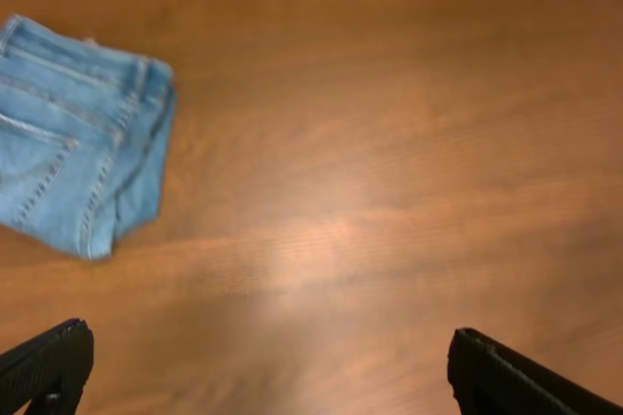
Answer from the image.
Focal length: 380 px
tool tip to the back pocket = 43.8 centimetres
the jeans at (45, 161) camera distance = 40.2 centimetres
lateral correction for the jeans = Left
